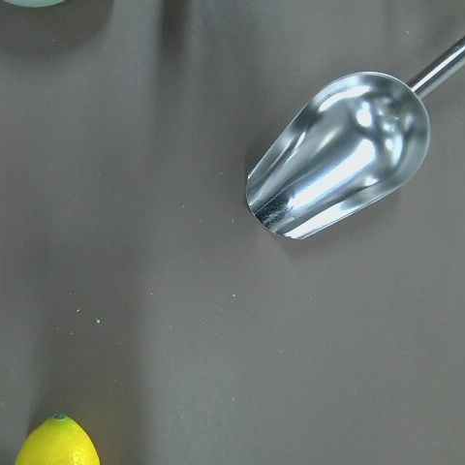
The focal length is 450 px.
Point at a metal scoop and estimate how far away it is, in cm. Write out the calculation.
Location: (356, 142)
Endpoints: (341, 77), (401, 185)
Size in pixels = sqrt((401 - 341)^2 + (185 - 77)^2) = 124 px
Physical size ≈ 9.7 cm
Distance = focal length * physical size / size in pixels = 450 * 9.7 / 124 = 35.2 cm
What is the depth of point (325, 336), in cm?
38.1
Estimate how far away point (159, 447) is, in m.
0.381
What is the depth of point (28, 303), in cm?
38.8
